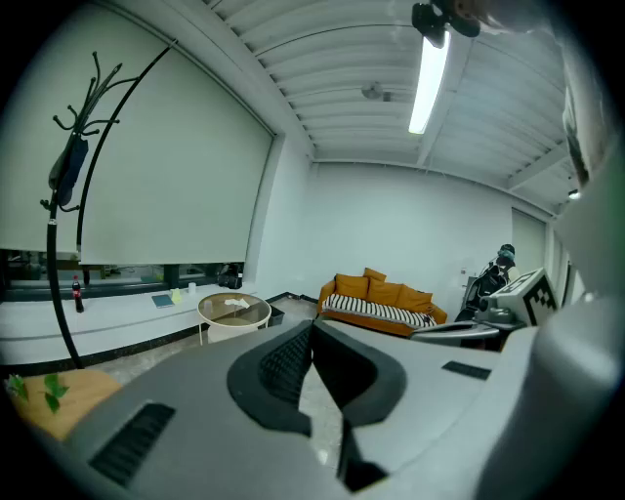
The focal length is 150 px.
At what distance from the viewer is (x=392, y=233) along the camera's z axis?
2.24 metres

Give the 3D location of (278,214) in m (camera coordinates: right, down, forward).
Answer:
(-0.472, -0.518, 2.072)

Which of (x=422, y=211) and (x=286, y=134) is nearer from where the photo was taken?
(x=286, y=134)

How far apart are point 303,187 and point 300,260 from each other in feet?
4.39

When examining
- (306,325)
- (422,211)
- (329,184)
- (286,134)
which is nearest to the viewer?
(306,325)

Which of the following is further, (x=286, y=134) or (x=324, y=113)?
(x=286, y=134)

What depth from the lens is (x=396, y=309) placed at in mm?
1912

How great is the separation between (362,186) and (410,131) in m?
1.25

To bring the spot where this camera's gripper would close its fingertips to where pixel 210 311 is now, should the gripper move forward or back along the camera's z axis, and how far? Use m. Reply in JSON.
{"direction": "forward", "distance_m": 0.822}

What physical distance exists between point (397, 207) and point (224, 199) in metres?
2.51

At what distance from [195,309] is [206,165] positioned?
1.36m

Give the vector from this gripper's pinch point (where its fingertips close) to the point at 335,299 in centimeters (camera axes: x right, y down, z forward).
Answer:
(32.5, 63.4, 188.0)

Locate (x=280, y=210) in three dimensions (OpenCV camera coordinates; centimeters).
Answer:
(-44.9, -58.1, 209.3)

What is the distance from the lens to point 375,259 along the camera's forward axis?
2320 millimetres

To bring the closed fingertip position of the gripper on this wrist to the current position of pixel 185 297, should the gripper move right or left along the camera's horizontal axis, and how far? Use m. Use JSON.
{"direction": "left", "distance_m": 1.162}

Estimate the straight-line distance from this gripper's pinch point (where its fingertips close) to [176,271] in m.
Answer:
1.62

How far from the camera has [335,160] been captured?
2.48 m

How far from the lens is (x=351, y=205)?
2462 millimetres

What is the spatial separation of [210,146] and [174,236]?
915 millimetres

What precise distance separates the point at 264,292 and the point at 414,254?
2433 mm

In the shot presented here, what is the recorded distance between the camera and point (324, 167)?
263.9cm

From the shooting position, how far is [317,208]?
8.695 ft

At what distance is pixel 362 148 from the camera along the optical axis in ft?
7.32

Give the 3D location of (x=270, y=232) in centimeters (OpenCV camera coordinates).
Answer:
(-56.1, -24.0, 199.9)

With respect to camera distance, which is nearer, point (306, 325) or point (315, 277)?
point (306, 325)

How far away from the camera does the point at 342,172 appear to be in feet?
8.29

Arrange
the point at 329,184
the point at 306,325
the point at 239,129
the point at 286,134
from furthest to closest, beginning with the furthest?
1. the point at 329,184
2. the point at 286,134
3. the point at 239,129
4. the point at 306,325
